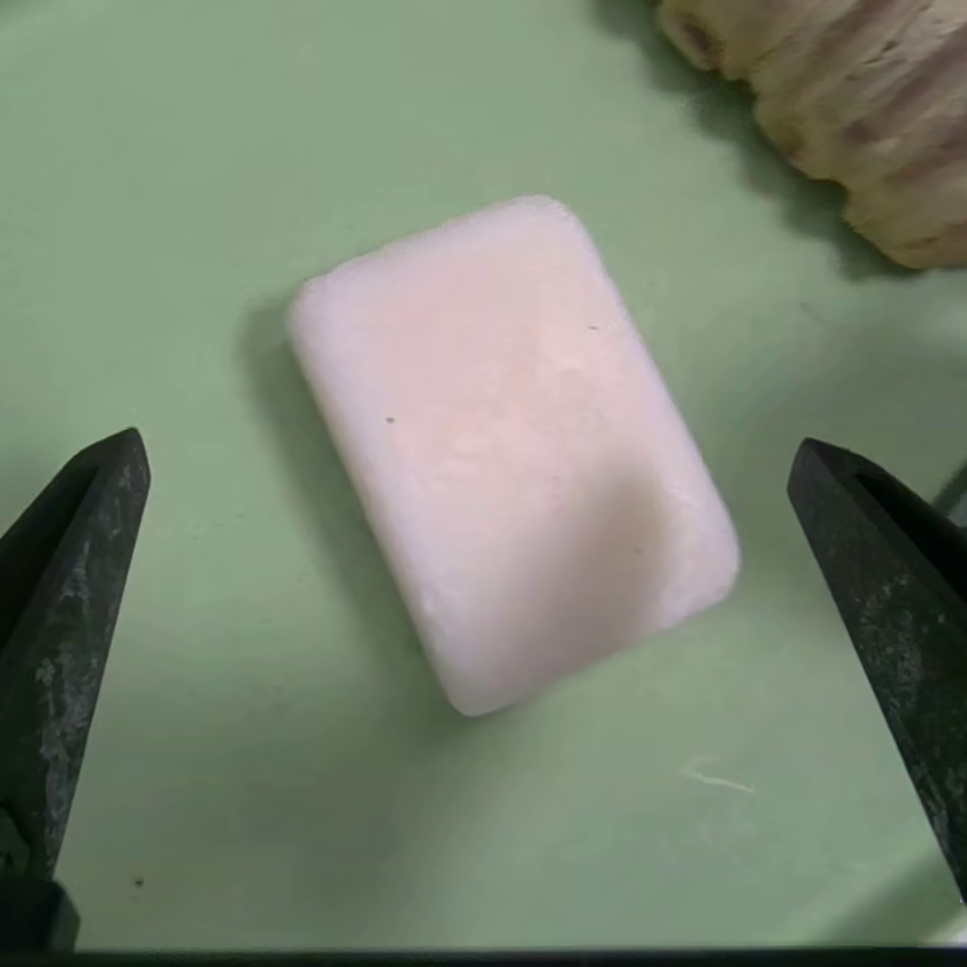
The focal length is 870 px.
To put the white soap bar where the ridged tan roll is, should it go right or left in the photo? Right
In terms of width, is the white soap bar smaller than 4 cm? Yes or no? No
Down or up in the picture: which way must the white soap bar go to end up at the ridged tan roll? Up
